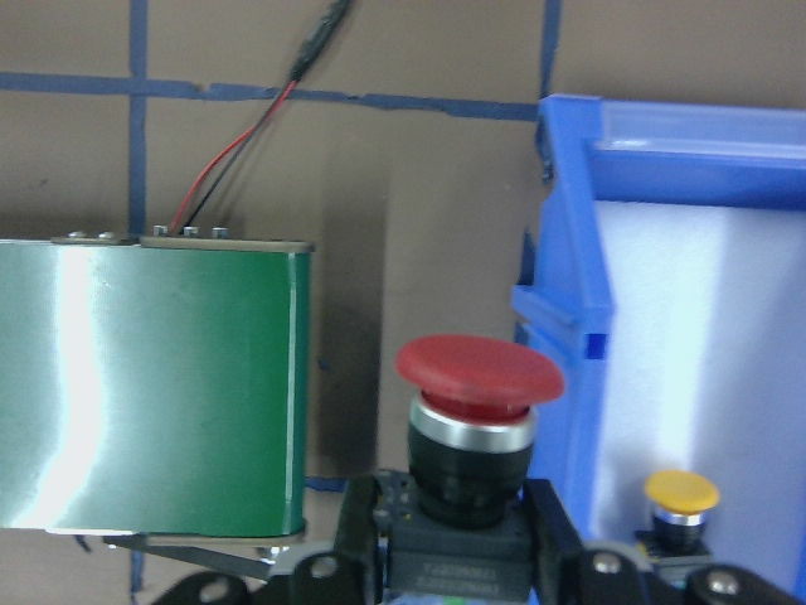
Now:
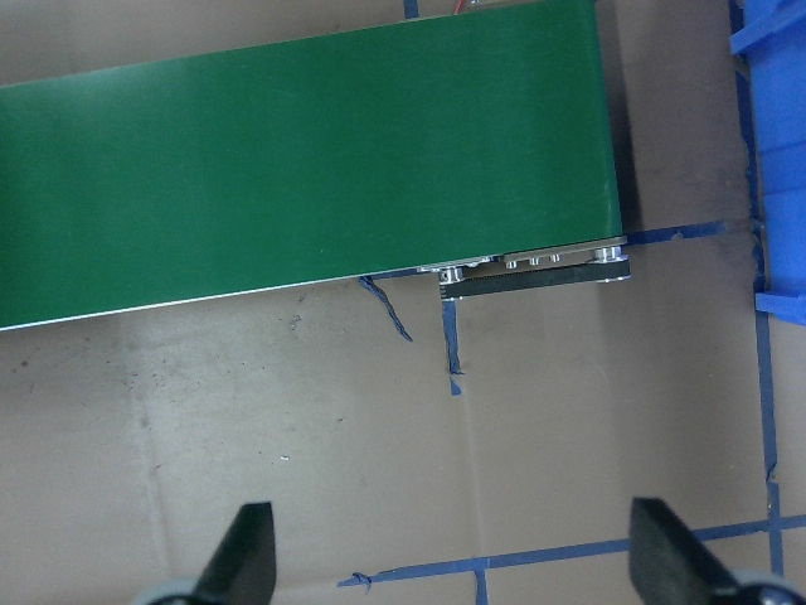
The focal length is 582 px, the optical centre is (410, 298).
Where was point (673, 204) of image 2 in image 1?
hidden
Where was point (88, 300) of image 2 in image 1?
out of view
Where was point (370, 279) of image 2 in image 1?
hidden
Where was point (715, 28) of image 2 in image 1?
[501, 268]
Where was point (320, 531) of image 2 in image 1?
out of view
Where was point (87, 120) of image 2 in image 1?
out of view
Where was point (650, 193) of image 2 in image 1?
[392, 440]
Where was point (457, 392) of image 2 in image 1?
out of view
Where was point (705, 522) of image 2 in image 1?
out of view
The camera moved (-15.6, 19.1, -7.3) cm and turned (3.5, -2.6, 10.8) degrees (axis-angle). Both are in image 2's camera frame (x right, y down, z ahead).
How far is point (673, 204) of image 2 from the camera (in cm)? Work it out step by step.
Match in image 1: hidden, so can't triangulate
Depth by eye ≈ 43.9 cm
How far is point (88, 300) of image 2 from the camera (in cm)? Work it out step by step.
Match in image 1: out of view, so can't triangulate
Depth by eye ≈ 37.2 cm
